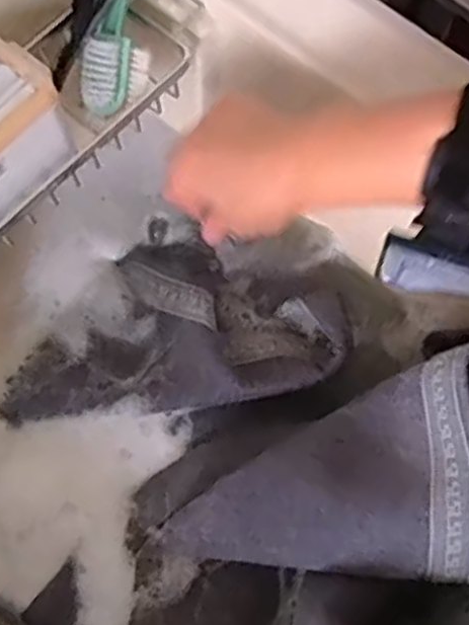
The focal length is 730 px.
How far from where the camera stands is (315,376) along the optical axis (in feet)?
1.748

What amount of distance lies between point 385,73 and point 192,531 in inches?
12.87

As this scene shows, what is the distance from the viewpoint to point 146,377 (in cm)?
55.1

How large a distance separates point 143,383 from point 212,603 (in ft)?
0.543

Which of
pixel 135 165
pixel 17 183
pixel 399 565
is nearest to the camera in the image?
pixel 399 565

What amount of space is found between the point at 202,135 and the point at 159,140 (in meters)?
0.227

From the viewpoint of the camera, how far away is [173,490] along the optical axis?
0.515 metres

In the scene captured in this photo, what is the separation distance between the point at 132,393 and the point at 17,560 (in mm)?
144

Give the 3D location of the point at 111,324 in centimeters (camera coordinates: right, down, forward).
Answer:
(-9.8, 1.0, 57.9)

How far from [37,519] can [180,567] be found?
4.35 inches

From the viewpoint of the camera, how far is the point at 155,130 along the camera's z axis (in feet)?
2.184

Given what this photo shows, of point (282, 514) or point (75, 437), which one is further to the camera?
point (75, 437)

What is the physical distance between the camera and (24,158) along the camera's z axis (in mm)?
493

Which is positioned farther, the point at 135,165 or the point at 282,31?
the point at 135,165

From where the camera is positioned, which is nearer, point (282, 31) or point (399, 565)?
point (399, 565)

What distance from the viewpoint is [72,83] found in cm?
51.5

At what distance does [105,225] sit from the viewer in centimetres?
62.3

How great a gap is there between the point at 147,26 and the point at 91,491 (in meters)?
0.340

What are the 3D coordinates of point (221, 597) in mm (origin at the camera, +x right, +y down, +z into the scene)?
(-9, 200, 503)

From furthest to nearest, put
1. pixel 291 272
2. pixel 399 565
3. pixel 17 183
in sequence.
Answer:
pixel 291 272 > pixel 17 183 > pixel 399 565

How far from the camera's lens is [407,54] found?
480 millimetres

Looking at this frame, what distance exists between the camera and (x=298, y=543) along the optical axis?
1.517ft

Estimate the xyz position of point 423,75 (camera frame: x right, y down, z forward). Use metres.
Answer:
(0.121, -0.152, 0.475)
